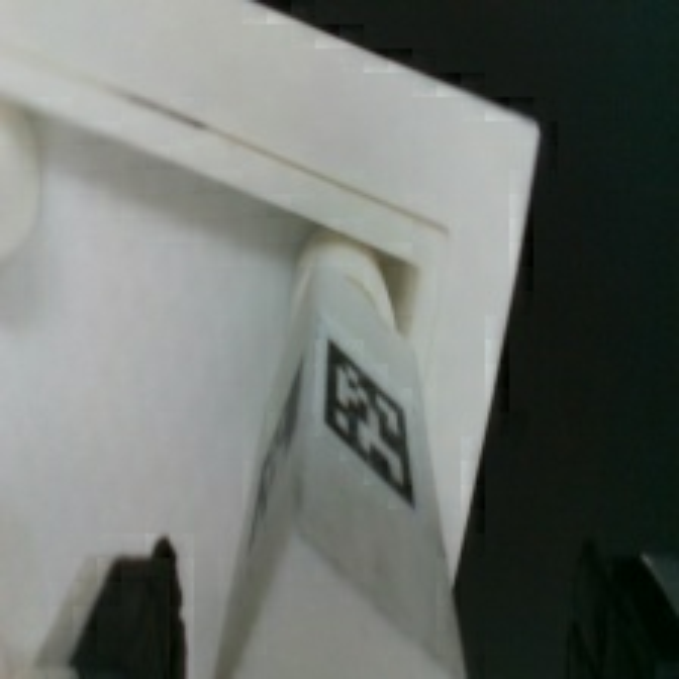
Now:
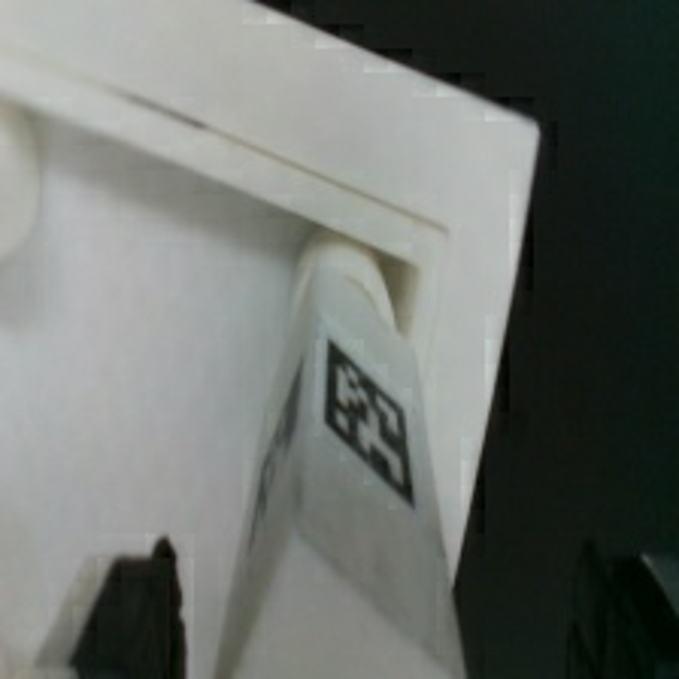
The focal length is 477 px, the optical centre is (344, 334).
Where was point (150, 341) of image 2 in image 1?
[158, 342]
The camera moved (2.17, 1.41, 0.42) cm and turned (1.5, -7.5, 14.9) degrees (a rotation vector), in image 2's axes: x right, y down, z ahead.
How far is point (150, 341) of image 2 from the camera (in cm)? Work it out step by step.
Match in image 1: (158, 342)
Lens distortion: small
Corrected for the turn = (158, 342) rotated by (-1.5, 7.5, -14.9) degrees = (235, 392)
Shift in x = 235 − 150 = 85 px
Pixels from centre = 235 − 344 = -109 px
Depth = (focal length × move right − pixels from centre × move ahead) ÷ shift = (477 × 2.17 − (-109) × 0.42) ÷ 85 = (1035.09 − (-45.78)) ÷ 85 = 1080.87 ÷ 85 = 12.7 cm
